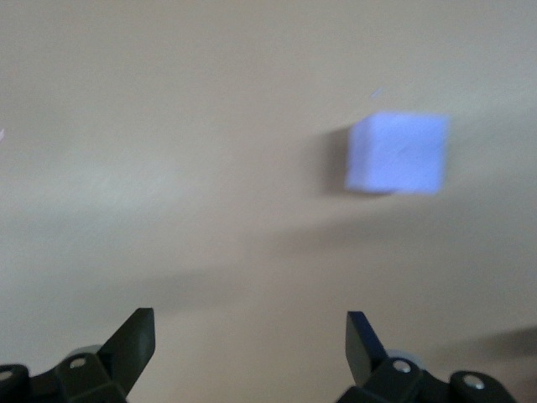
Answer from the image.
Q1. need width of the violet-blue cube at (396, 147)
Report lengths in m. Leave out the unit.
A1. 0.079

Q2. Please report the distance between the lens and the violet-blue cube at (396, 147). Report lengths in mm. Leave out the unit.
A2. 253

